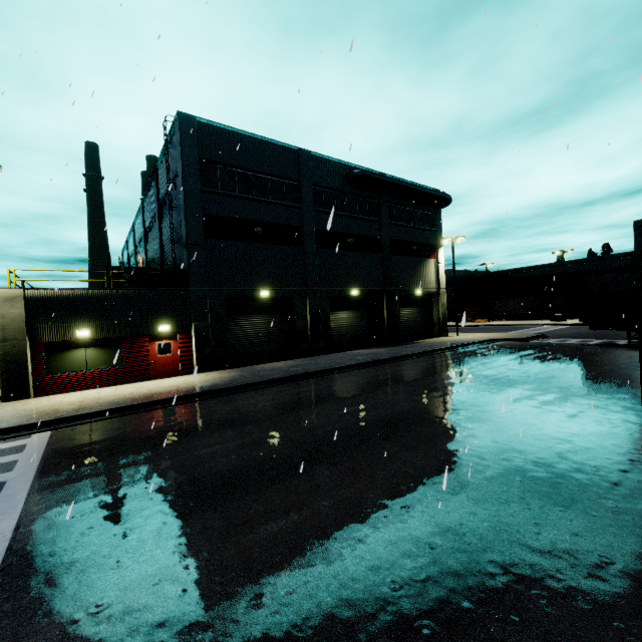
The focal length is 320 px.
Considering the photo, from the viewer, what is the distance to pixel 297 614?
3.41 m

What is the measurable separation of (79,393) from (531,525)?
17.4 meters

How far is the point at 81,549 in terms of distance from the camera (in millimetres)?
4637

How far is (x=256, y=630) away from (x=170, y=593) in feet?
4.05

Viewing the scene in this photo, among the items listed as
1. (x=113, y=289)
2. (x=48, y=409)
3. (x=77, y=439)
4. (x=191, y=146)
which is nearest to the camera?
(x=77, y=439)

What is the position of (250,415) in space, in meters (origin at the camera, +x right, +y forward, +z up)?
(-2.34, 10.62, -3.14)

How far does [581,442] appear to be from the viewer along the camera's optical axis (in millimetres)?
7094

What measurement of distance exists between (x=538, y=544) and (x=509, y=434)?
3972mm

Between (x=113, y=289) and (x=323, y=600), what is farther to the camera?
(x=113, y=289)

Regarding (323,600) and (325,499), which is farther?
(325,499)

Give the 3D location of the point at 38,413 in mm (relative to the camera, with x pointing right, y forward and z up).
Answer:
(-10144, 11531, -3333)

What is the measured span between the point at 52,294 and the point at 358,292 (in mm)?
19198

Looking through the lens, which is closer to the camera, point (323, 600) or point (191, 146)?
point (323, 600)

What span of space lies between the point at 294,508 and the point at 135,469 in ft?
13.4

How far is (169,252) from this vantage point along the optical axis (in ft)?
76.3

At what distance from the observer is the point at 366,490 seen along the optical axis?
18.8 ft

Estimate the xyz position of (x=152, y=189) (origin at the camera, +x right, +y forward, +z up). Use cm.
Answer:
(-1408, 2691, 1106)

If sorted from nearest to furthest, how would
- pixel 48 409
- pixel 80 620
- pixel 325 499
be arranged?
pixel 80 620 < pixel 325 499 < pixel 48 409

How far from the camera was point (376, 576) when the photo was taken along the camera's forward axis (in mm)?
3844

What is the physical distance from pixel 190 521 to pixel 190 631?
199 centimetres

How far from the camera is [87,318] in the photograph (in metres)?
15.7

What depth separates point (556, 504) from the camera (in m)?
5.00

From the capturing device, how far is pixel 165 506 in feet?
18.4
